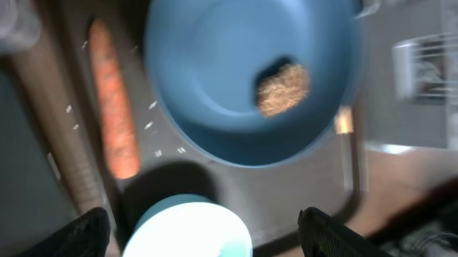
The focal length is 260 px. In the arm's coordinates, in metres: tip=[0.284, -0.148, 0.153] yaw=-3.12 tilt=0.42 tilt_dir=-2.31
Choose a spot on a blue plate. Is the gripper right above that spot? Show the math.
Blue plate: pixel (244, 59)
Going straight down, the gripper lands at: (154, 140)
Error right in the image ≈ 0.092 m
Error up in the image ≈ 0.079 m
Image right, in the arm's axes = (cos(yaw), sin(yaw)) = (cos(-3.12), sin(-3.12)) = (-1.000, -0.022)
Image up, in the arm's axes = (-sin(yaw), cos(yaw)) = (0.022, -1.000)
Move = error right · image right + error up · image up = 0.092 · (-1.000, -0.022) + 0.079 · (0.022, -1.000) = (-0.090, -0.081) m
Goal = tip + move = (0.284, -0.148) + (-0.090, -0.081) = (0.194, -0.229) m
Distance to move = √((-0.090)² + (-0.081)²) = 0.121 m
Lined up (within 0.02 m)? 0.121 ≥ 0.02, so no
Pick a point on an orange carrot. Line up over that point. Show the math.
Orange carrot: pixel (113, 106)
Going straight down, the gripper lands at: (154, 140)
Error right in the image ≈ -0.035 m
Error up in the image ≈ 0.034 m
Image right, in the arm's axes = (cos(yaw), sin(yaw)) = (cos(-3.12), sin(-3.12)) = (-1.000, -0.022)
Image up, in the arm's axes = (-sin(yaw), cos(yaw)) = (0.022, -1.000)
Move = error right · image right + error up · image up = -0.035 · (-1.000, -0.022) + 0.034 · (0.022, -1.000) = (0.036, -0.033) m
Goal = tip + move = (0.284, -0.148) + (0.036, -0.033) = (0.320, -0.181) m
Distance to move = √(0.036² + (-0.033)²) = 0.049 m
Lined up to begin with (within 0.02 m)? 0.049 ≥ 0.02, so no
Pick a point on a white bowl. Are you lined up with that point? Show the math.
White bowl: pixel (186, 237)
Going straight down, the gripper lands at: (154, 140)
Error right in the image ≈ 0.031 m
Error up in the image ≈ -0.106 m
Image right, in the arm's axes = (cos(yaw), sin(yaw)) = (cos(-3.12), sin(-3.12)) = (-1.000, -0.022)
Image up, in the arm's axes = (-sin(yaw), cos(yaw)) = (0.022, -1.000)
Move = error right · image right + error up · image up = 0.031 · (-1.000, -0.022) + (-0.106) · (0.022, -1.000) = (-0.033, 0.105) m
Goal = tip + move = (0.284, -0.148) + (-0.033, 0.105) = (0.251, -0.043) m
Distance to move = √((-0.033)² + 0.105²) = 0.110 m
Lined up (within 0.02 m)? 0.110 ≥ 0.02, so no
